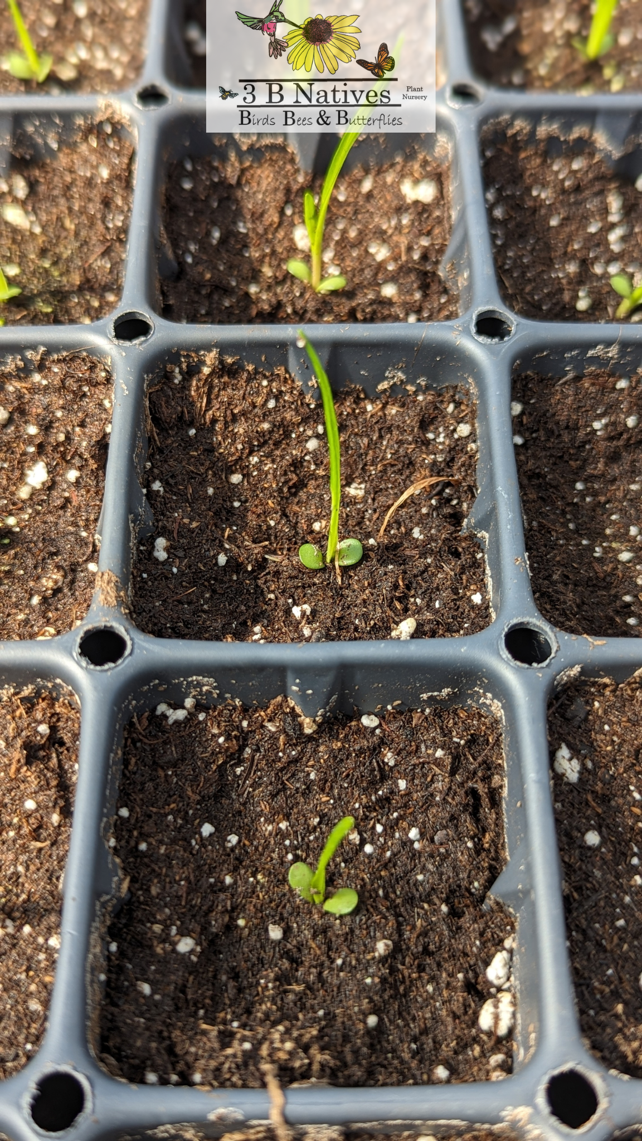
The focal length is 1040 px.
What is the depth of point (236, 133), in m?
0.154
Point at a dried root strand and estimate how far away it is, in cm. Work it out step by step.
Pixel: (413, 492)
Edge pixels: (377, 535), (444, 476)
Apparent span = √((444 - 377)² + (535 - 476)²) = 89 px
True span ≈ 1.1 cm
Distance = focal length × true span / apparent span = 1040 × 1.1 / 89 = 12.9 cm
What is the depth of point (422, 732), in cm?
11.8
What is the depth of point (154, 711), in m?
0.118
